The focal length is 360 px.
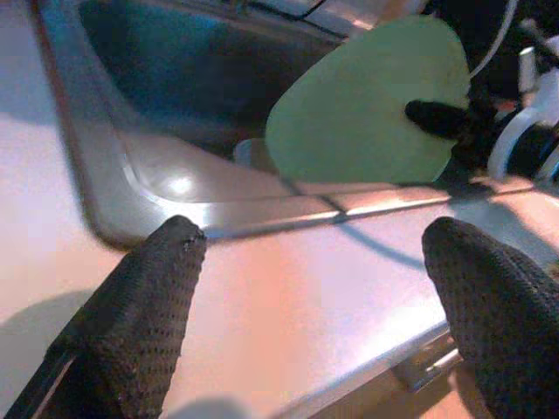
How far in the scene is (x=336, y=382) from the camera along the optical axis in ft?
0.461

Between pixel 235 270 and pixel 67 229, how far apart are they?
0.067 metres

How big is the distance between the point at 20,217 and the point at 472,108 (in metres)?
0.349

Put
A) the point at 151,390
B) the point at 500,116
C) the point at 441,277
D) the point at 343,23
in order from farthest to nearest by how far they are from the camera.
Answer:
1. the point at 343,23
2. the point at 500,116
3. the point at 441,277
4. the point at 151,390

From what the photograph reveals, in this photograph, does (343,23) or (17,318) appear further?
(343,23)

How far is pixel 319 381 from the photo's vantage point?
139 millimetres

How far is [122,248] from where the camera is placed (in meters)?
0.136

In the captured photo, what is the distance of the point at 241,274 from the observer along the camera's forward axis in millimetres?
155

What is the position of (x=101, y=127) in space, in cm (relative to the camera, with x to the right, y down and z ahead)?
(-9.6, -4.5, 18.9)

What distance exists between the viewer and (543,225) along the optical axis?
37.0 centimetres

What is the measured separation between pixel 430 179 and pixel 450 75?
103 mm

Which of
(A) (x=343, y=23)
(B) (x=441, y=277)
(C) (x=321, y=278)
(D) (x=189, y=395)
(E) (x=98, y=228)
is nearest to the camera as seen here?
(B) (x=441, y=277)

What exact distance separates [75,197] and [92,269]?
1.43 inches

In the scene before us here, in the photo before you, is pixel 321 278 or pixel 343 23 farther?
pixel 343 23

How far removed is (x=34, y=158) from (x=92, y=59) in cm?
12.5

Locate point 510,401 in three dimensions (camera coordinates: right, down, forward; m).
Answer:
(0.041, 0.034, 0.064)

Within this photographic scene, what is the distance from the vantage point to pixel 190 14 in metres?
0.427

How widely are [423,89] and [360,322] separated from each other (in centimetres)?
26.8

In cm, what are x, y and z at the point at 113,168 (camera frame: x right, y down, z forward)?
(-7.9, -2.1, 16.8)

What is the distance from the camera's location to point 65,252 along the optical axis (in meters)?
0.126

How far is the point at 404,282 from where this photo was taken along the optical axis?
0.664 ft

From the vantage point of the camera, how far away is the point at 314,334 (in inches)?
5.96

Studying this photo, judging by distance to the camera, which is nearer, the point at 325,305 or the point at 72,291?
the point at 72,291
